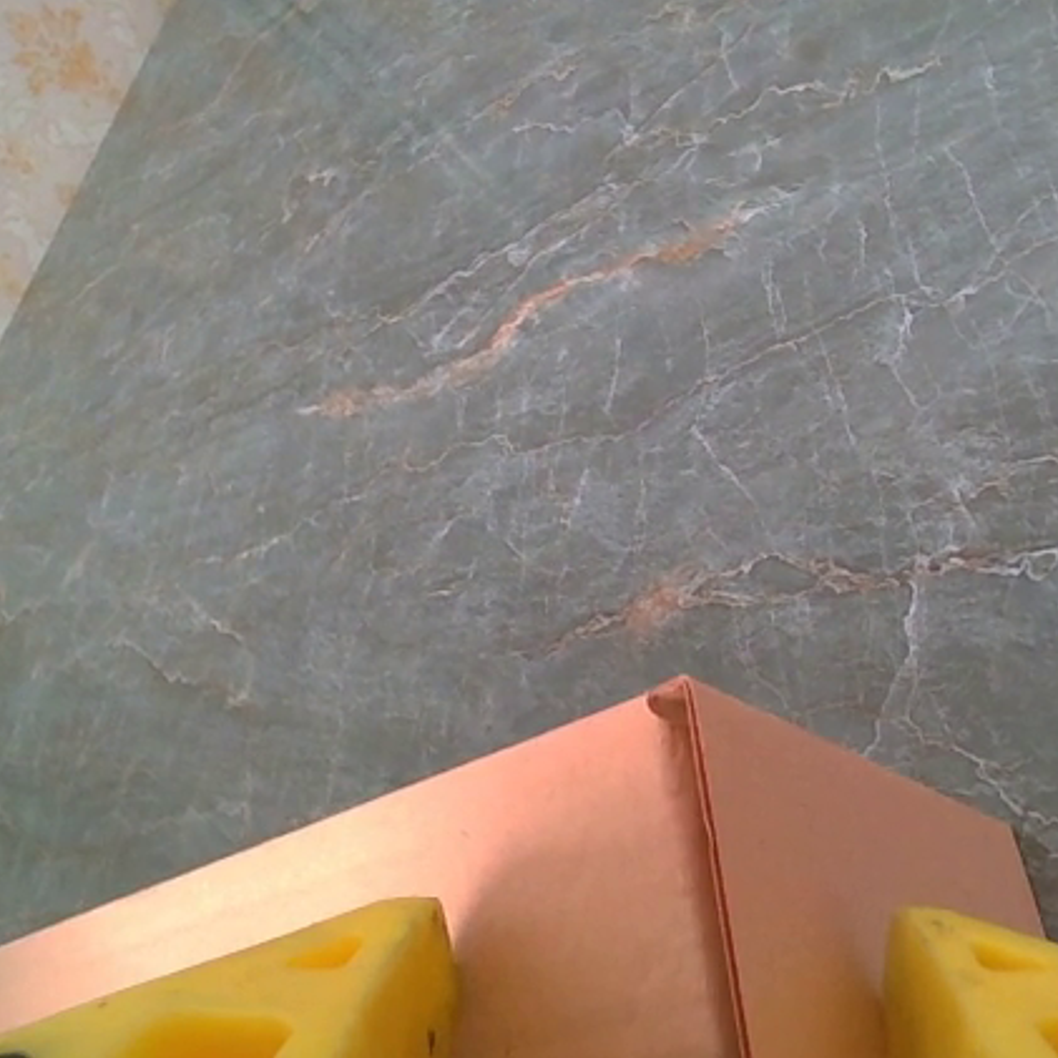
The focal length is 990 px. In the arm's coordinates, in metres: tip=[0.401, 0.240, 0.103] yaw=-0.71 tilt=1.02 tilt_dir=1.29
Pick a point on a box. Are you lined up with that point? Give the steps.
Box: at (586, 873)
Spot straight below the gripper: (672, 956)
Offset right in the image: about -0.002 m
Offset up in the image: about 0.007 m
Image right, in the arm's axes = (cos(yaw), sin(yaw)) = (cos(-0.71), sin(-0.71)) = (0.758, -0.652)
Image up, in the arm's axes = (-sin(yaw), cos(yaw)) = (0.652, 0.758)
Move = offset right * image right + offset up * image up = -0.002 * (0.758, -0.652) + 0.007 * (0.652, 0.758) = (0.003, 0.007) m
New position = tip + move = (0.401, 0.240) + (0.003, 0.007) = (0.404, 0.247) m
Distance to move = sqrt(0.003^2 + 0.007^2) = 0.008 m
Lined up (within 0.02 m)? 0.008 < 0.02, so yes
